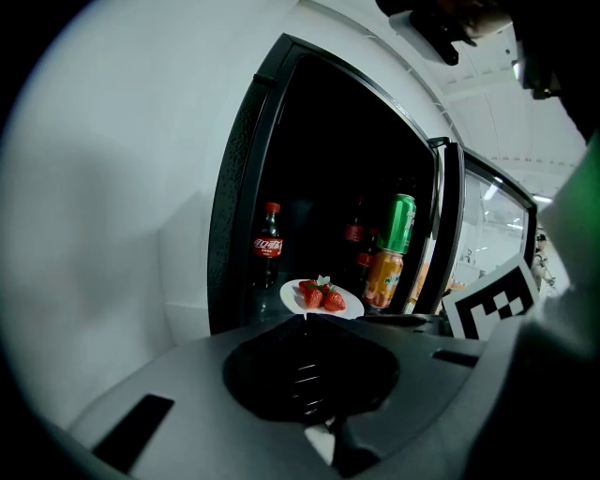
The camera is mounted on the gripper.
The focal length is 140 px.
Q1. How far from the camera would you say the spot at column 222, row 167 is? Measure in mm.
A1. 91mm

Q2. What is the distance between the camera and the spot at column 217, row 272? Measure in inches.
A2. 4.1in

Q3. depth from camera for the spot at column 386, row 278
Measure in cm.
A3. 22.5cm

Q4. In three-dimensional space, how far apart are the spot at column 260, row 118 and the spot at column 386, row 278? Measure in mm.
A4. 283mm

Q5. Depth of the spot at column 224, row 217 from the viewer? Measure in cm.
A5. 9.8cm

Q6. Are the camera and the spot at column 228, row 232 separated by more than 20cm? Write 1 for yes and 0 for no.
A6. 0

